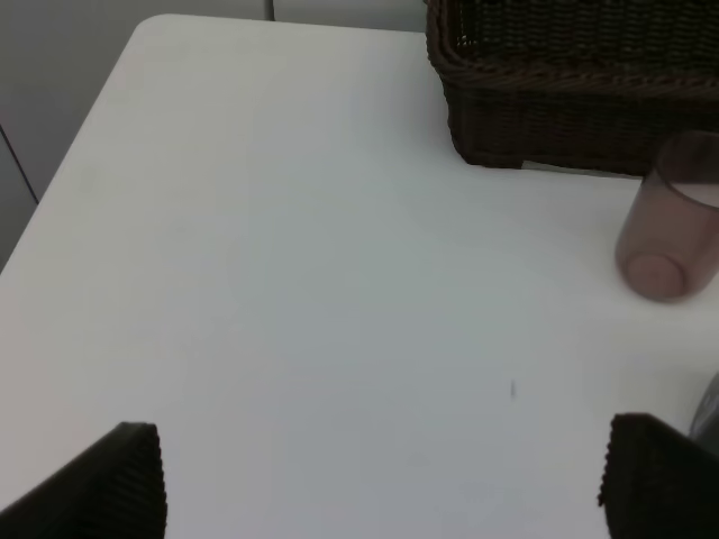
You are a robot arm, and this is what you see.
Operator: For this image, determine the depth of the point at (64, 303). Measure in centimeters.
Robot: around 44.5 cm
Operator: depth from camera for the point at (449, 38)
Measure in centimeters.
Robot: around 49.2 cm
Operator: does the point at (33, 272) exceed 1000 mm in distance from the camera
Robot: nope
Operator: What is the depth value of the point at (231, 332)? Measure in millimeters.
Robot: around 436 mm
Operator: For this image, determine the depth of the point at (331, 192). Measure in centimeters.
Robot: around 51.7 cm
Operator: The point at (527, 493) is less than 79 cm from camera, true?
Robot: yep
